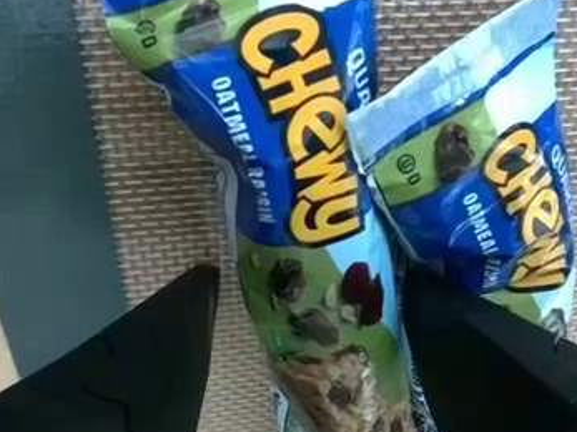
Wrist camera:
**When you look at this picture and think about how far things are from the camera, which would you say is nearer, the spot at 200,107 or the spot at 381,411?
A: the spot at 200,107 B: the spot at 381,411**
A

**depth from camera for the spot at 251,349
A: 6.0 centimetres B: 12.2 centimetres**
B

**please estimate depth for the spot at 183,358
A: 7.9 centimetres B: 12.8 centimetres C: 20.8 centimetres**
A

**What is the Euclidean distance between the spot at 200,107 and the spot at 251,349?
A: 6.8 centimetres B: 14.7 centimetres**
A

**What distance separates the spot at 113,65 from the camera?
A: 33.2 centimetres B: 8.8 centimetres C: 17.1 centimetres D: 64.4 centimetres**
B

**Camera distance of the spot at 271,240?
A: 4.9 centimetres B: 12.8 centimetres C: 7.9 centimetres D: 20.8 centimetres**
C

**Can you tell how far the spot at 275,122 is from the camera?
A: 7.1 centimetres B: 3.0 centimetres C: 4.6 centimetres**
A

